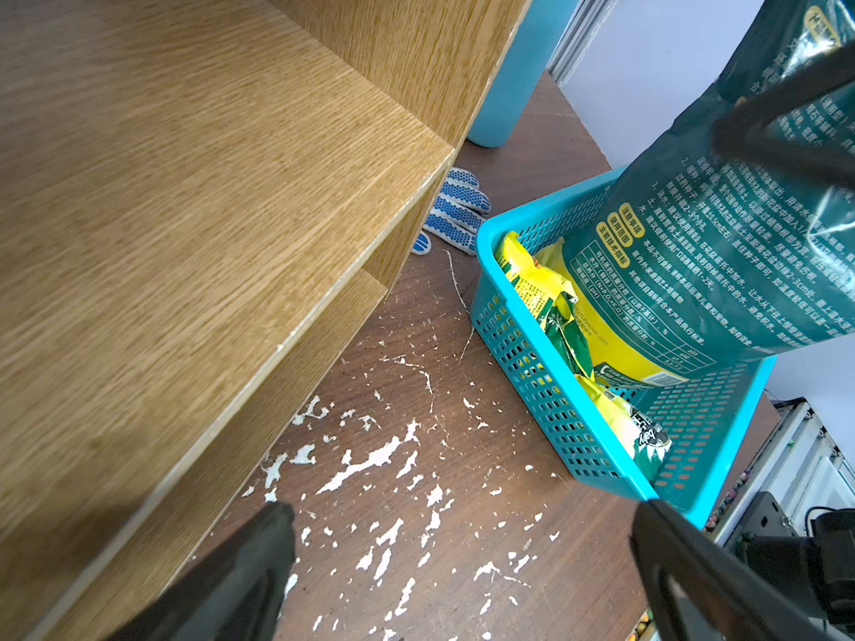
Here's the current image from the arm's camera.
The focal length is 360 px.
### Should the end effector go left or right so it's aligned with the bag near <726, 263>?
I'm going with right.

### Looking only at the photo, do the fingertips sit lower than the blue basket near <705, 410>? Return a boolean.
True.

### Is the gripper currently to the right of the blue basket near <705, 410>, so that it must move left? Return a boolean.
false

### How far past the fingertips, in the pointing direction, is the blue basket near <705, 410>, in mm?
Roughly 214 millimetres.

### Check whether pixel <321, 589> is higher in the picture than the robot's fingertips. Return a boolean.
False.

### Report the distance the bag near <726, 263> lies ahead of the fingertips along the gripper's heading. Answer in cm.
Approx. 18.5 centimetres.

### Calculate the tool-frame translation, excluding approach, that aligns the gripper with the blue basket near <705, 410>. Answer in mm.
You'd move 244 millimetres to the right and 149 millimetres down.

